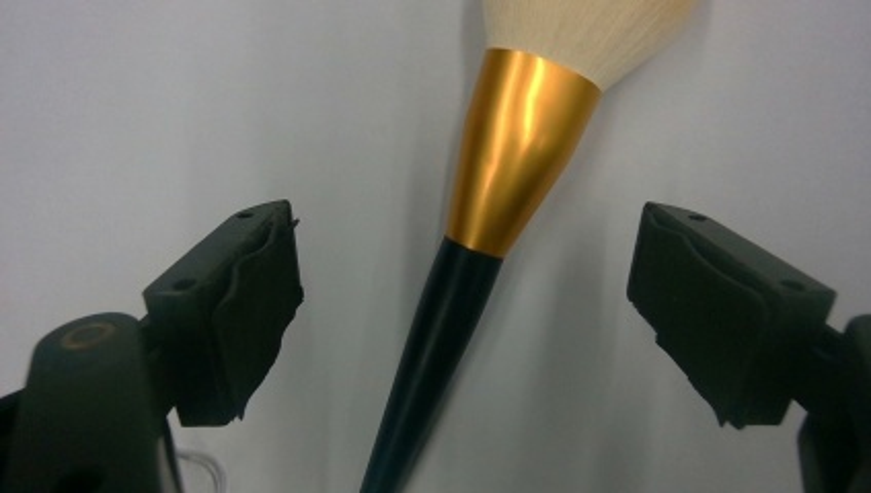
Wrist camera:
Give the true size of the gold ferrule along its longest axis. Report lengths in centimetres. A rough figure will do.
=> 5
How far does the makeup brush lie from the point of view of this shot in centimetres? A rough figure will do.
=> 10
